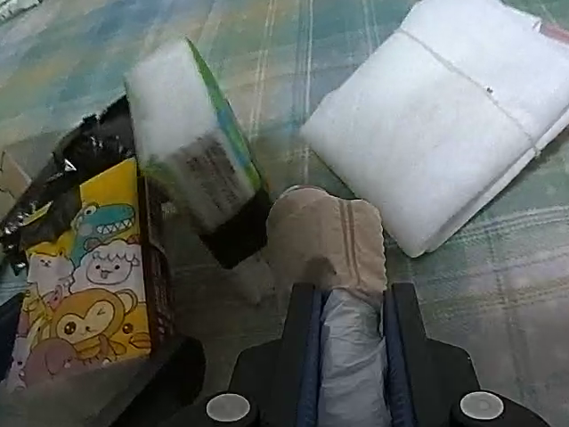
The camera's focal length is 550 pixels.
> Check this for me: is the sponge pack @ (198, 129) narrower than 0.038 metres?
Yep
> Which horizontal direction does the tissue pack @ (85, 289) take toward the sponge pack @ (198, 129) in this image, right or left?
Right
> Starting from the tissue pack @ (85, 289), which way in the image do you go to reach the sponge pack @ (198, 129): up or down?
Up
